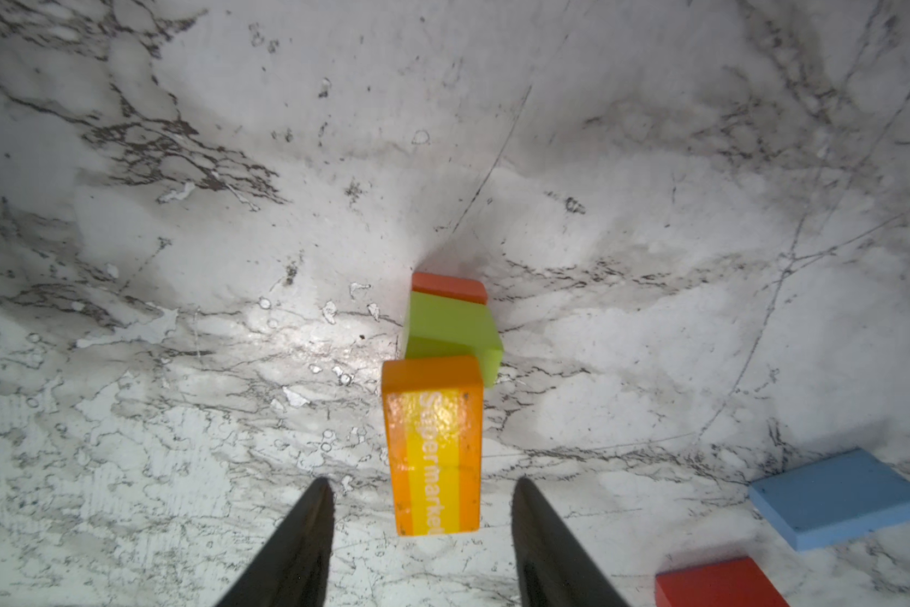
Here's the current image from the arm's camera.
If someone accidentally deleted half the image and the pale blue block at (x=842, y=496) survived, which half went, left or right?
left
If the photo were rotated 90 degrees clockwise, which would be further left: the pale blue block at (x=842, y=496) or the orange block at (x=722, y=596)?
the orange block
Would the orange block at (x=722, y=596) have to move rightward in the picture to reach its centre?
no
